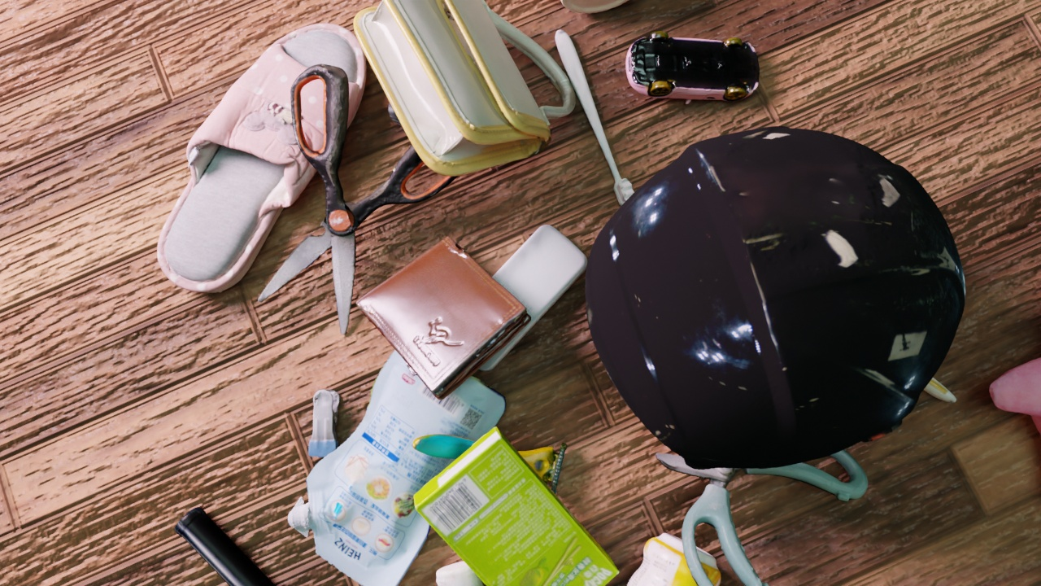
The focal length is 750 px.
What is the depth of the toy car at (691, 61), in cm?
66.6
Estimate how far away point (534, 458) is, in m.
0.587
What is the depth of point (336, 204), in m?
0.617
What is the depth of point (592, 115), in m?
0.663
